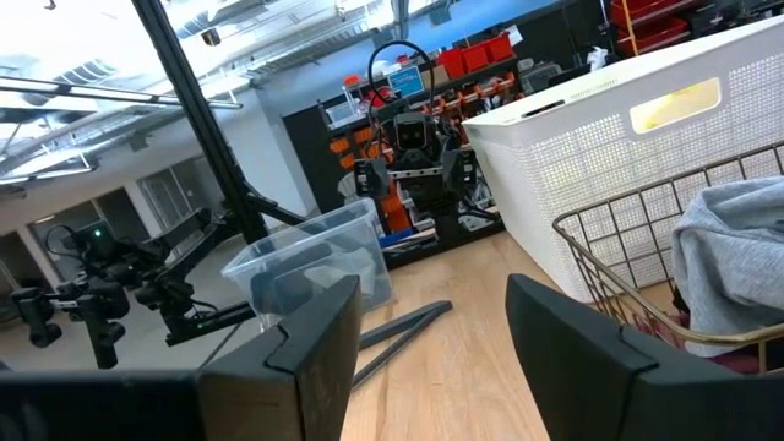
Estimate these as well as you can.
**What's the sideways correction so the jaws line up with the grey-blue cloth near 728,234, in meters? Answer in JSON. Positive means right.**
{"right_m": 0.195}

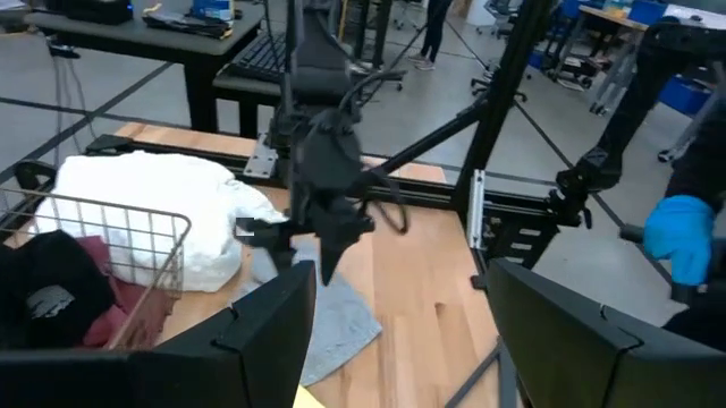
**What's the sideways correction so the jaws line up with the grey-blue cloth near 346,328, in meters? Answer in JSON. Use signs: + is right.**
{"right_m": -0.037}

